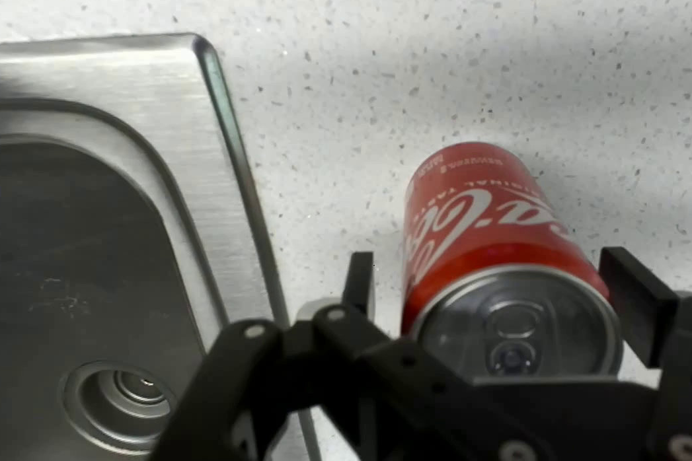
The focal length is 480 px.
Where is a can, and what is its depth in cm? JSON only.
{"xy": [508, 313], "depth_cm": 12.7}
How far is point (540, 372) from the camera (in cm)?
13.4
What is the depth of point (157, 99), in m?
0.20
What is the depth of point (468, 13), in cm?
19.3
